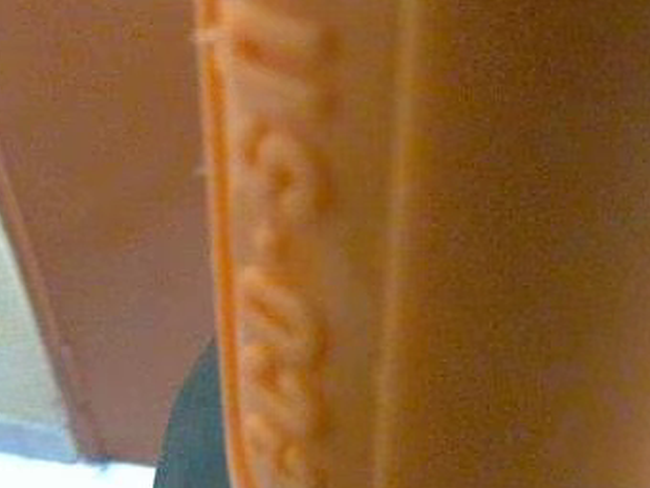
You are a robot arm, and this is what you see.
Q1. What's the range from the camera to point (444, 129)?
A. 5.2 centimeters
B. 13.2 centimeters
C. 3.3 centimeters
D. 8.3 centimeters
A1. A

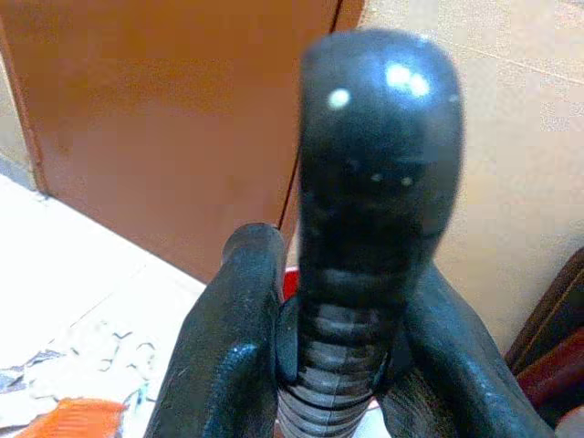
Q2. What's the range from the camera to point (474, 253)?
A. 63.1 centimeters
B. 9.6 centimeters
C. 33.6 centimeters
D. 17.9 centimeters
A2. A

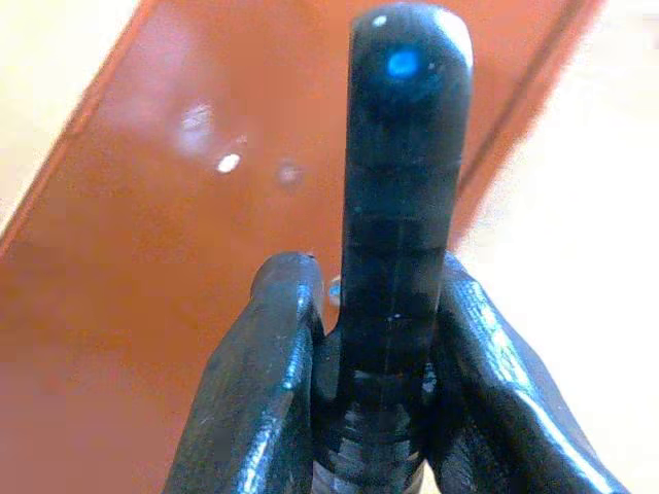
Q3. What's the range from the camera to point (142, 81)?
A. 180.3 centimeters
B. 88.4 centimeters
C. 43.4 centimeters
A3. B

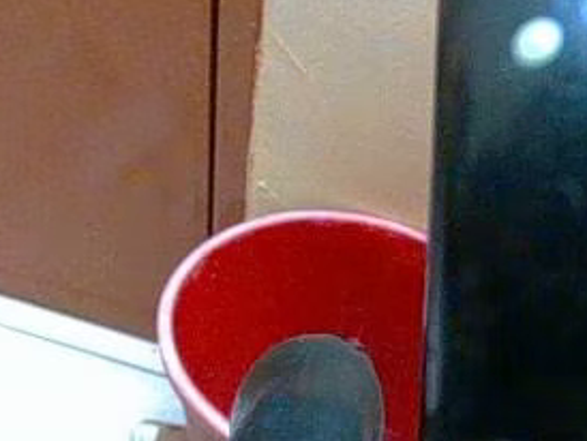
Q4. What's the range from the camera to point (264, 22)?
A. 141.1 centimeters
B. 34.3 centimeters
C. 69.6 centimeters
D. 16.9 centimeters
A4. C

